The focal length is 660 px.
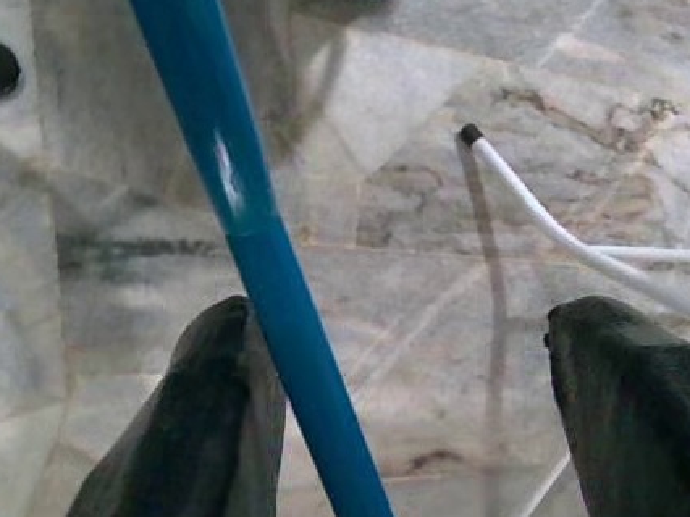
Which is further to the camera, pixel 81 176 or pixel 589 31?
pixel 589 31

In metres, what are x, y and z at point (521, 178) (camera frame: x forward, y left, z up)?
(1.013, -0.274, 0.123)

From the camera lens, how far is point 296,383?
78 millimetres

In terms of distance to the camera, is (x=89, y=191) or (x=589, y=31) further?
(x=589, y=31)

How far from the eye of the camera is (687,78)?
3.859 ft

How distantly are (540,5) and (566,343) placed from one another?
1095 mm

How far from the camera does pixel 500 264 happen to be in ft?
3.211

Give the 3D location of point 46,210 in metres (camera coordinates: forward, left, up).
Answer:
(0.764, 0.343, 0.054)

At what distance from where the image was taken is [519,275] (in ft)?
3.244

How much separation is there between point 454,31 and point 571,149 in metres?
0.268

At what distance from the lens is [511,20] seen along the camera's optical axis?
1.038m

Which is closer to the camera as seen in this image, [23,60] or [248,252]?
[248,252]

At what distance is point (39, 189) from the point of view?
0.765 meters

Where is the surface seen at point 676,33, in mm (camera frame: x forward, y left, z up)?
(1177, -600, 407)

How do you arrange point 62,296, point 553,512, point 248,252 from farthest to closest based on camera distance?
point 553,512 > point 62,296 > point 248,252

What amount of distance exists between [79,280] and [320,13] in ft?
1.572

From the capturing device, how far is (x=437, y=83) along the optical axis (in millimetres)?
973

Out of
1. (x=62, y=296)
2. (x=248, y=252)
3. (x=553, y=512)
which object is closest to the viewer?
(x=248, y=252)

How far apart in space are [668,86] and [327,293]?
0.753 m

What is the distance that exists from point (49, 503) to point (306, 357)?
0.777m

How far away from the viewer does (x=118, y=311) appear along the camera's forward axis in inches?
30.58

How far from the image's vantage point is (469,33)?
1004mm

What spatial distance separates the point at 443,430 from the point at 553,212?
15.31 inches
